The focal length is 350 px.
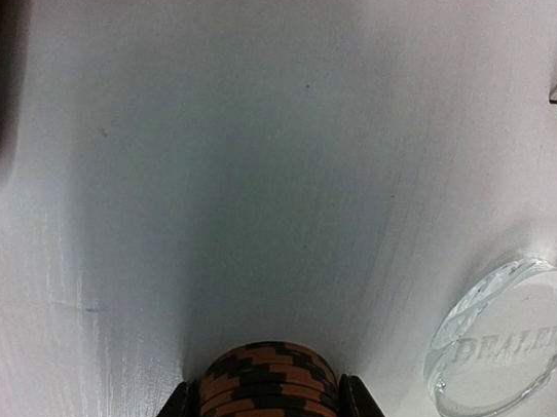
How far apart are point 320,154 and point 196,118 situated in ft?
0.091

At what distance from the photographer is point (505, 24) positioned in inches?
2.79

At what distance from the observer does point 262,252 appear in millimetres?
81

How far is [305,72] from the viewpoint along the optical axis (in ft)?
0.235

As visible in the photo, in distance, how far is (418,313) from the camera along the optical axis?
0.090 metres

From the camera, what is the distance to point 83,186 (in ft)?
0.242

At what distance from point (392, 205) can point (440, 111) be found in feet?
0.084

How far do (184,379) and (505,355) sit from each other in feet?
0.337

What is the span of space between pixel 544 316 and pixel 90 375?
14.7cm

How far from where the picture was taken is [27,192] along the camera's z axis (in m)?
0.073

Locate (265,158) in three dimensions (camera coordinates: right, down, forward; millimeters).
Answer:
(-3, -11, 76)

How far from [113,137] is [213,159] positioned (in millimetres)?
23

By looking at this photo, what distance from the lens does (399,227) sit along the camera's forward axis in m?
0.083

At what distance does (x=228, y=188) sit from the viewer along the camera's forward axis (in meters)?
0.077

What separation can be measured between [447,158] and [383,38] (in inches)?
1.27

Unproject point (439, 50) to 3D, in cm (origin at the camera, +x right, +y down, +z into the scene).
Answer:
(3.8, -3.7, 7.2)

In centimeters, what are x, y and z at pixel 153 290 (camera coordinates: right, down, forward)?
(-3.1, 2.0, 8.2)

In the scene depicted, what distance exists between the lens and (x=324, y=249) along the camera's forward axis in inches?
3.25
